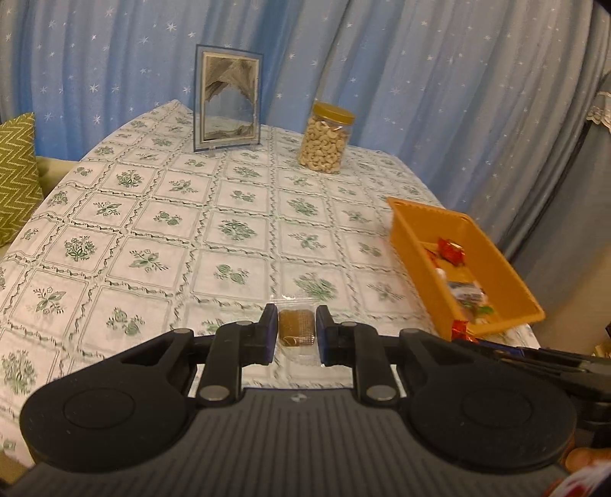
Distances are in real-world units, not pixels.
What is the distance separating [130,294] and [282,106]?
2.303ft

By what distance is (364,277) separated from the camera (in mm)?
379

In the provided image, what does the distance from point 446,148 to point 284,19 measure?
2.480ft

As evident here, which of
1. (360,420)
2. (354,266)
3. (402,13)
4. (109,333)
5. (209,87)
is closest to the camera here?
(360,420)

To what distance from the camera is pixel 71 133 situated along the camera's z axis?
0.763 metres

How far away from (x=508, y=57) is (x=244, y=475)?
3.989 ft

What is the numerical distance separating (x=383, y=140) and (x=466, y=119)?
0.374 m

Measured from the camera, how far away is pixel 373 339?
90mm

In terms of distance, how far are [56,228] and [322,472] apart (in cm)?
41.4

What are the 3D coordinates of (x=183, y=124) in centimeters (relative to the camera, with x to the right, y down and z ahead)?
(-29.4, -30.3, 65.1)

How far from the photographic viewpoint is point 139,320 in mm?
239

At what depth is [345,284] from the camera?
14.09 inches

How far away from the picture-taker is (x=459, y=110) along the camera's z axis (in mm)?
869

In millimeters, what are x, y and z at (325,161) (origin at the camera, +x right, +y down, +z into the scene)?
(60, -174, 597)

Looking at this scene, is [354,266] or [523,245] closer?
[354,266]

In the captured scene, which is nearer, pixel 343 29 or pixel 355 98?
pixel 343 29

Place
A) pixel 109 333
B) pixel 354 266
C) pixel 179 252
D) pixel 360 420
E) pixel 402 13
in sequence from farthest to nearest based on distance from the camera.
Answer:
pixel 402 13 → pixel 354 266 → pixel 179 252 → pixel 109 333 → pixel 360 420

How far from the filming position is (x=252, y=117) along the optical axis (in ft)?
1.925

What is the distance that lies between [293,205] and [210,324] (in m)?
0.261

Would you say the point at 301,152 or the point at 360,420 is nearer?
the point at 360,420

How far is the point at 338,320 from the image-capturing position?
0.308 m

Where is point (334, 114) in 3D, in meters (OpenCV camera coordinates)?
(0.076, -0.262, 0.544)

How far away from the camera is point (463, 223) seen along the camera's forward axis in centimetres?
49.0
